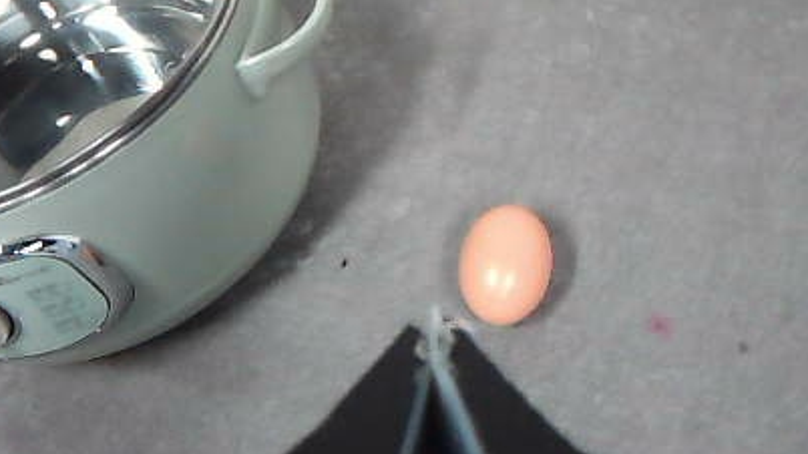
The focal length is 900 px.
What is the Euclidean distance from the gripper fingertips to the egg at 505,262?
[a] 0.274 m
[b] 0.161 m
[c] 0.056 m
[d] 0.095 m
a
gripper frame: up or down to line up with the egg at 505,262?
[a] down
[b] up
a
